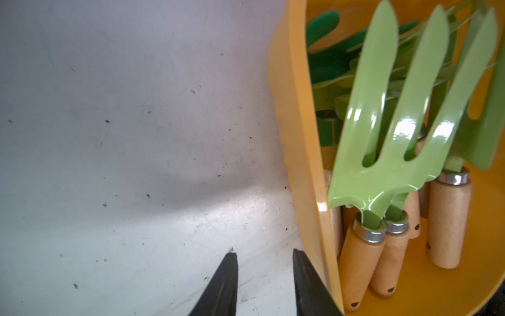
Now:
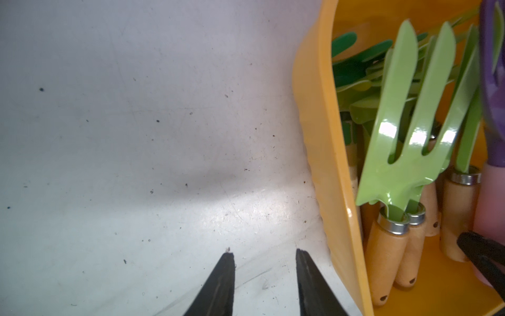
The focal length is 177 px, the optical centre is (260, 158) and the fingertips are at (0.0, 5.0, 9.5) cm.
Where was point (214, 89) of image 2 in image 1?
[177, 84]
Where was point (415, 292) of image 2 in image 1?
[394, 301]
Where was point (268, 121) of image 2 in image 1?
[244, 120]
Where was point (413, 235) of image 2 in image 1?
[392, 244]
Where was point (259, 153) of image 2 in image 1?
[235, 157]
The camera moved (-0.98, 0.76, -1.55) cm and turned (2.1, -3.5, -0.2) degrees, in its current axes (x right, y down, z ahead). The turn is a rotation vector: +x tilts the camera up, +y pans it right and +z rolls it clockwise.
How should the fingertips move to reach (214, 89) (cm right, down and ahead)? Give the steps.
Same point in image 1: (177, 84)
Lens distortion: small
Corrected for the turn = (177, 84) rotated by (-2.1, 3.5, 0.2) degrees = (191, 93)
Shift in x = 191 - 214 = -23 px
Pixels from centre = 191 - 260 = -69 px
Depth = (focal length * move right - pixels from centre * move ahead) / shift = (177 * (-0.98) - (-69) * (-1.55)) / (-23) = (-173.46 - 106.95) / (-23) = -280.41 / (-23) = 12.2 cm
Right of the camera ≈ -3.2 cm
Down from the camera ≈ -4.4 cm
Offset = (right, down, depth) - fingertips = (-3.2, -4.4, 12.2) - (0.0, 5.0, 9.5) = (-3.2, -9.4, 2.7) cm
If I closed now, would that point be between the fingertips? no
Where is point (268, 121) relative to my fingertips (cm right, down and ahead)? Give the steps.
Same point in image 1: (244, 120)
Lens distortion: small
Corrected for the turn = (244, 120) rotated by (-2.1, 3.5, 0.2) degrees = (255, 127)
Shift in x = 255 - 268 = -13 px
Pixels from centre = 255 - 260 = -5 px
Depth = (focal length * move right - pixels from centre * move ahead) / shift = (177 * (-0.98) - (-5) * (-1.55)) / (-13) = (-173.46 - 7.75) / (-13) = -181.21 / (-13) = 13.9 cm
Right of the camera = (x - centre x) * depth / focal length = (268 - 260) * 13.9 / 177 = 0.6 cm
Down from the camera = (y - centre y) * depth / focal length = (121 - 158) * 13.9 / 177 = -2.9 cm
Offset = (right, down, depth) - fingertips = (0.6, -2.9, 13.9) - (0.0, 5.0, 9.5) = (0.6, -7.9, 4.4) cm
If I closed now, would that point be between the fingertips? no
